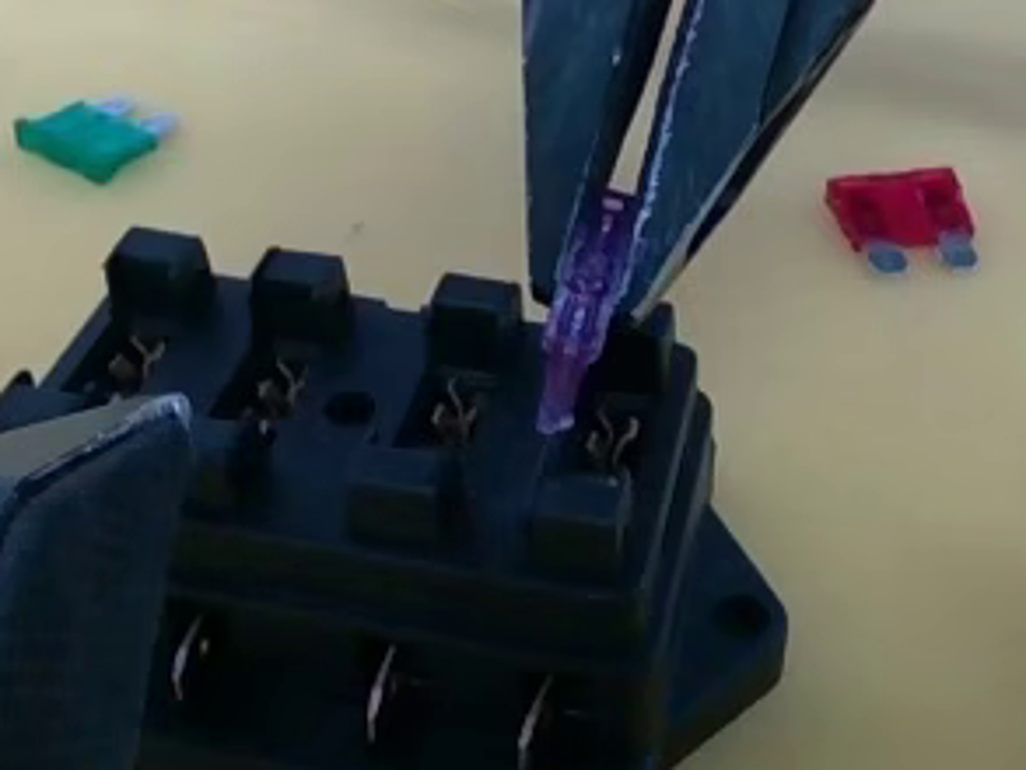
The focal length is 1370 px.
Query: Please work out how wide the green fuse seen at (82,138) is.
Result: 2.4 centimeters
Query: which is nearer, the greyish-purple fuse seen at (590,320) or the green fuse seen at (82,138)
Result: the greyish-purple fuse
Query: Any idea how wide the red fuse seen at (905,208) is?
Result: 2.1 centimeters
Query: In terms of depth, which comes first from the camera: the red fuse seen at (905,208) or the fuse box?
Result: the fuse box
